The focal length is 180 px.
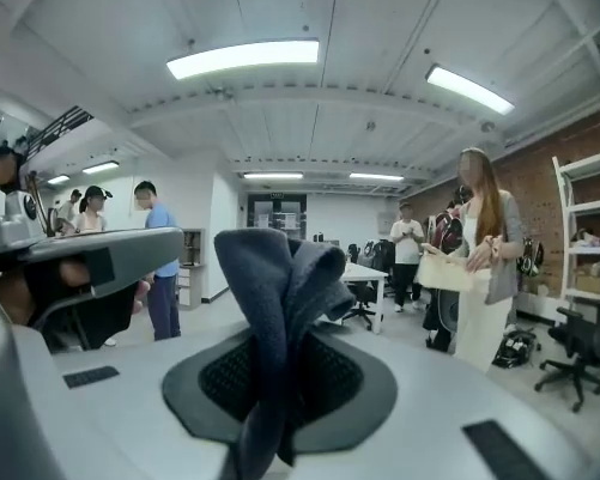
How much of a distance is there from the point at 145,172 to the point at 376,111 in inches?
176.65

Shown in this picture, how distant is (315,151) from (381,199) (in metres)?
3.03

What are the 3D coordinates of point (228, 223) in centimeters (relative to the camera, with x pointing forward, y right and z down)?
(393.3, -165.7, -38.4)

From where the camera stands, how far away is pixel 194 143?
2792 mm

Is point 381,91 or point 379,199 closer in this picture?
point 381,91

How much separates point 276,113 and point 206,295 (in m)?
3.20

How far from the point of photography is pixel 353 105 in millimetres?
1804

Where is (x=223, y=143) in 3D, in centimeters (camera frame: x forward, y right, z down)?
(291.9, -141.6, -182.6)

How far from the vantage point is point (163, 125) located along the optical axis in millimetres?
2085

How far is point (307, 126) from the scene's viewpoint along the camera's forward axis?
2.58 meters

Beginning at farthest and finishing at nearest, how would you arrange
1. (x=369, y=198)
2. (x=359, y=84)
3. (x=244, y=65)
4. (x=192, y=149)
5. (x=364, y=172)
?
(x=369, y=198) > (x=364, y=172) > (x=192, y=149) > (x=359, y=84) > (x=244, y=65)

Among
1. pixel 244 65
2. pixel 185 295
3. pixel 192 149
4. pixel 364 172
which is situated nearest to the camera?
pixel 244 65

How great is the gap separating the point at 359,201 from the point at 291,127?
3439 mm

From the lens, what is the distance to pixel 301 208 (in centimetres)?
522.7

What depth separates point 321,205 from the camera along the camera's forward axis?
5257 mm

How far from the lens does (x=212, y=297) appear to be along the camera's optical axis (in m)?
3.07

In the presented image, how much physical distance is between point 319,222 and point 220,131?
3553 millimetres

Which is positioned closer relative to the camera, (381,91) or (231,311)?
(381,91)

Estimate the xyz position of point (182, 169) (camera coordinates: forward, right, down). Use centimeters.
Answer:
(295.1, -229.4, -139.0)

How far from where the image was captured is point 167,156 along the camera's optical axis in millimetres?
2736

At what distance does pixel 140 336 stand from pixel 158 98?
2.98 metres

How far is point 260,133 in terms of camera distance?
2.73m

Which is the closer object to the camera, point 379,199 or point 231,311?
point 231,311
